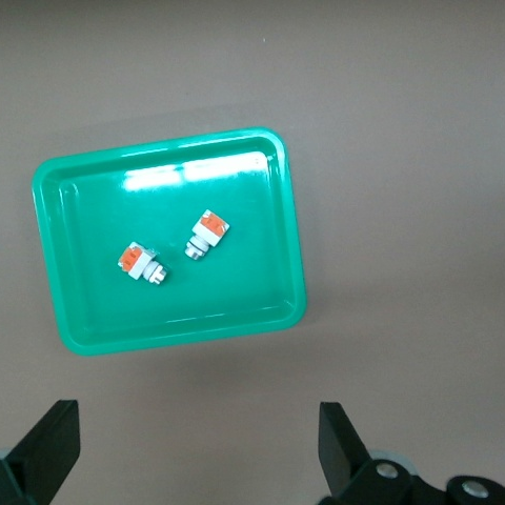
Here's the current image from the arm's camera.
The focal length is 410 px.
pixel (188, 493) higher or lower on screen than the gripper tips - Lower.
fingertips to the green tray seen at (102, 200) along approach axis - 0.399m.
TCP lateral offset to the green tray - 0.158m to the left.
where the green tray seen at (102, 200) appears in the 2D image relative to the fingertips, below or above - Above.
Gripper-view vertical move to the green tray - Up.
